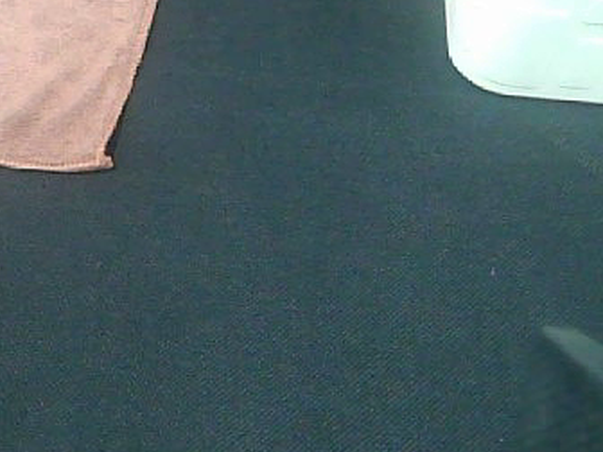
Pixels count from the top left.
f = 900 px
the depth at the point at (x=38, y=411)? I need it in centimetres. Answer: The point at (x=38, y=411) sits about 35.8 cm away.
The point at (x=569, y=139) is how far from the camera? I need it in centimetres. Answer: Roughly 46.4 cm from the viewpoint.
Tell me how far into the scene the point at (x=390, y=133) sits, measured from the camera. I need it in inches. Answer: About 18.0 in.
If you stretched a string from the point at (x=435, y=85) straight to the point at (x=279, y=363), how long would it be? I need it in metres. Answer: Looks like 0.182 m.
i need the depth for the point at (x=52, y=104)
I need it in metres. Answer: About 0.448 m from the camera.
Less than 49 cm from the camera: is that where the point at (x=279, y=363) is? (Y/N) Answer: Y
